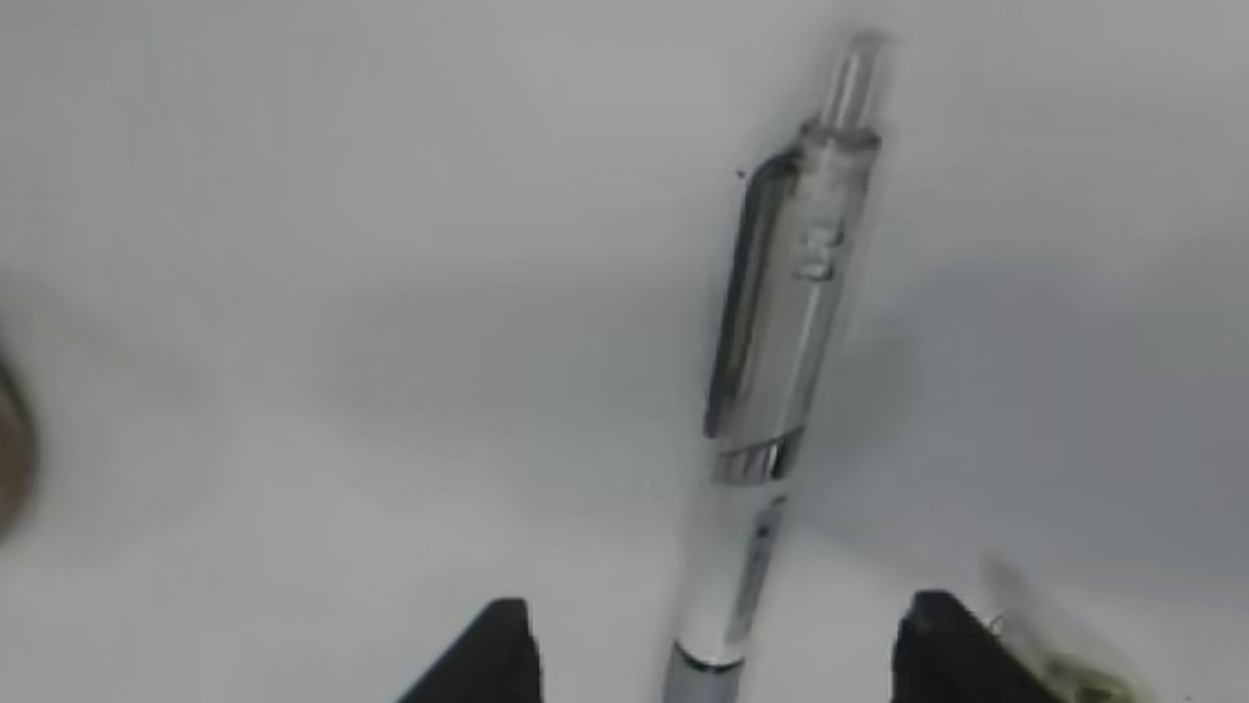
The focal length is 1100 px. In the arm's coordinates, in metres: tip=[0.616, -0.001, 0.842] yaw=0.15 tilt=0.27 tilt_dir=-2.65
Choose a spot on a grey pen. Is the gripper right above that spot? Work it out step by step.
Grey pen: at (753, 495)
Going straight down, the gripper lands at: (774, 446)
Gap right in the picture ≈ -0.002 m
Gap up in the picture ≈ -0.008 m
Picture right, in the arm's axes = (cos(yaw), sin(yaw)) = (cos(0.15), sin(0.15)) = (0.989, 0.149)
Picture up, in the arm's axes = (-sin(yaw), cos(yaw)) = (-0.149, 0.989)
Move = gap right × picture right + gap up × picture up = -0.002 × (0.989, 0.149) + (-0.008) × (-0.149, 0.989) = (-0.001, -0.008) m
New position = tip + move = (0.616, -0.001) + (-0.001, -0.008) = (0.615, -0.009) m
Length of the move = √((-0.001)² + (-0.008)²) = 0.008 m
Lined up (within 0.02 m)? 0.008 < 0.02, so yes
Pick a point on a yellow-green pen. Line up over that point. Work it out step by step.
Yellow-green pen: at (1093, 695)
Going straight down, the gripper lands at: (774, 446)
Gap right in the picture ≈ 0.050 m
Gap up in the picture ≈ -0.038 m
Picture right, in the arm's axes = (cos(yaw), sin(yaw)) = (cos(0.15), sin(0.15)) = (0.989, 0.149)
Picture up, in the arm's axes = (-sin(yaw), cos(yaw)) = (-0.149, 0.989)
Move = gap right × picture right + gap up × picture up = 0.050 × (0.989, 0.149) + (-0.038) × (-0.149, 0.989) = (0.055, -0.030) m
New position = tip + move = (0.616, -0.001) + (0.055, -0.030) = (0.671, -0.031) m
Length of the move = √(0.055² + (-0.030)²) = 0.063 m
Lined up before moving (within 0.02 m)? 0.063 ≥ 0.02, so no
